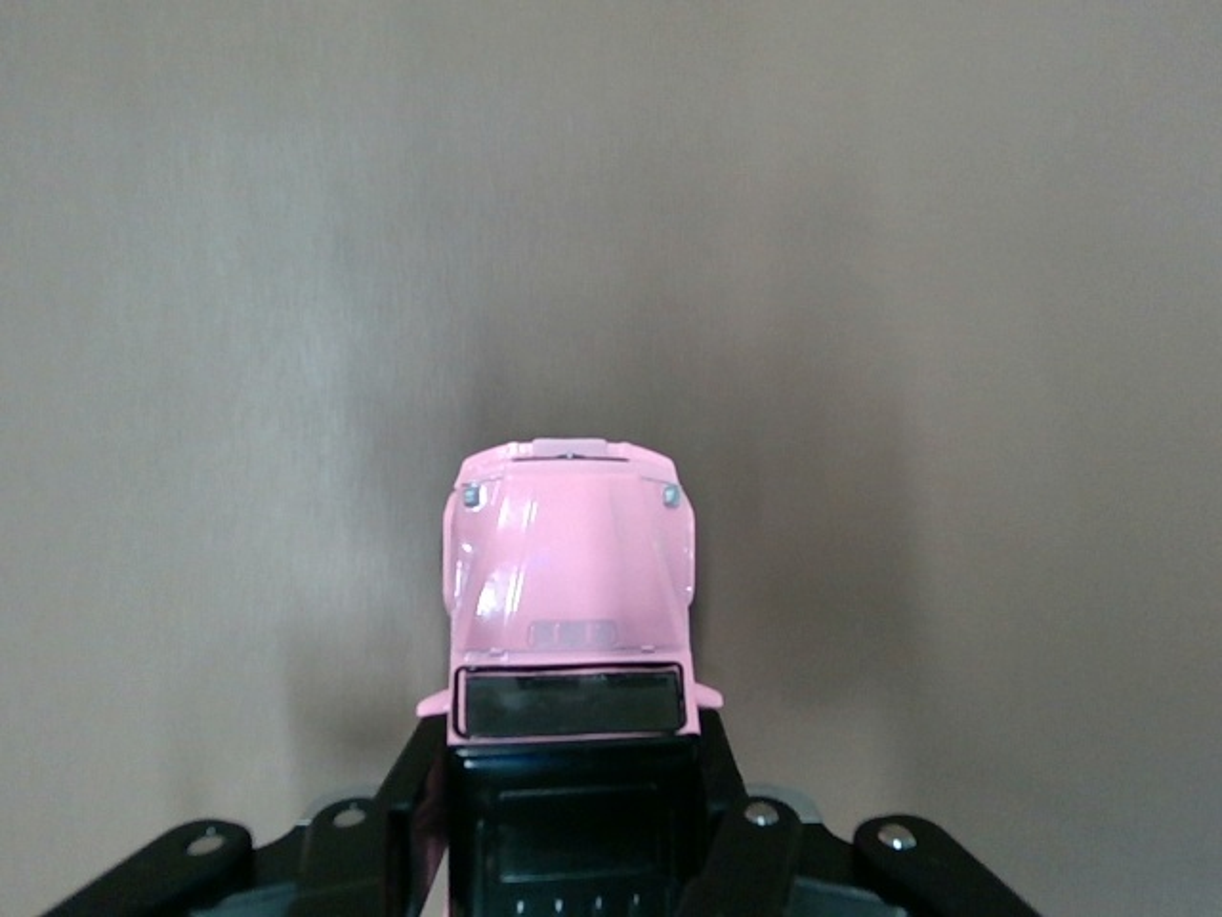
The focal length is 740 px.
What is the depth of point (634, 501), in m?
0.148
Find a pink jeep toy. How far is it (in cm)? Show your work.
Location: (569, 533)
Edge pixels: (557, 441), (571, 738)
Span in pixels = √((571 − 557)² + (738 − 441)²) = 297 px
Actual span ≈ 5.7 cm
Depth = focal length × actual span ÷ span in pixels = 740 × 5.7 ÷ 297 = 14.2 cm
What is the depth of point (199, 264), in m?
0.159
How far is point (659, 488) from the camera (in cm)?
15.0
